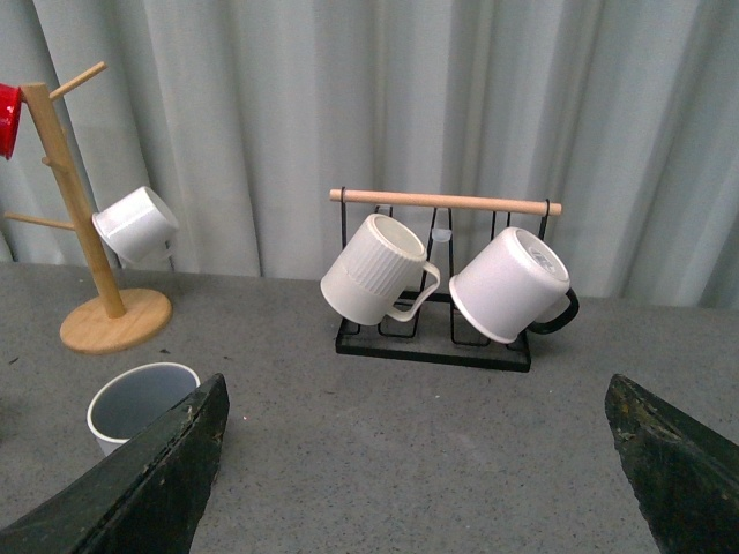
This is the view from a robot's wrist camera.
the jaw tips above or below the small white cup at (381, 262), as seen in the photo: Below.
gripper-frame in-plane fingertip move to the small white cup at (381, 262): 0.002m right, then 0.142m down.
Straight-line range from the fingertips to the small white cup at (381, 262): 0.360m.
